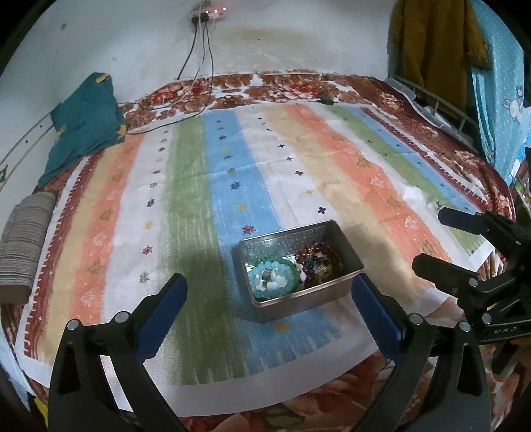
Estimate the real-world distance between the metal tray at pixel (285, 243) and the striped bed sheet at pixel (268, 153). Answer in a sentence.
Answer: The distance is about 29.2 cm.
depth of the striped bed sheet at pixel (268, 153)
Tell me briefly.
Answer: 50.0 cm or so.
